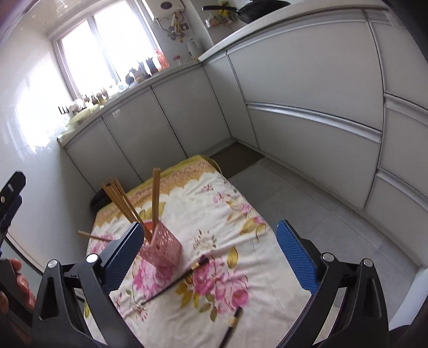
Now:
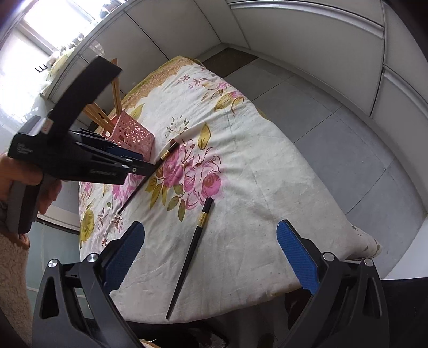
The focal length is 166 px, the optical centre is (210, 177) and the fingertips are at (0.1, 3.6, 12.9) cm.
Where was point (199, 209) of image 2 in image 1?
[230, 314]
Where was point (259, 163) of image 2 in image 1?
[278, 282]
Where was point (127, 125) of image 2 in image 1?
[162, 235]
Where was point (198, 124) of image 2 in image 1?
[227, 245]
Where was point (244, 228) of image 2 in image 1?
[265, 326]
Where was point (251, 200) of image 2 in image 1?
[271, 308]
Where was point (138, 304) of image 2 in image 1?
out of view
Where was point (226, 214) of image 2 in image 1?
[252, 318]
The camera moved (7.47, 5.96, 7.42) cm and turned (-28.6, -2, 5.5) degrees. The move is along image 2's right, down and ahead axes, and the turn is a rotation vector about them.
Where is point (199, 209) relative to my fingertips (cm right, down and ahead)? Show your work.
Same point in image 1: (230, 314)
Lens distortion: too large to triangulate
Depth by eye ≈ 22.3 cm
Right of the camera ≈ -1.6 cm
Down from the camera ≈ 4.4 cm
Offset = (right, down, depth) - fingertips = (-1.6, 4.4, 22.3) - (0.1, 3.6, 12.9) = (-1.7, 0.8, 9.4) cm
Between the fingers? no
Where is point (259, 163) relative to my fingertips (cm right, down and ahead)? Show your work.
Same point in image 1: (278, 282)
Lens distortion: too large to triangulate
Depth by eye ≈ 20.5 cm
Right of the camera ≈ 6.2 cm
Down from the camera ≈ -1.8 cm
Offset = (right, down, depth) - fingertips = (6.2, -1.8, 20.5) - (0.1, 3.6, 12.9) = (6.1, -5.4, 7.6) cm
Between the fingers? no
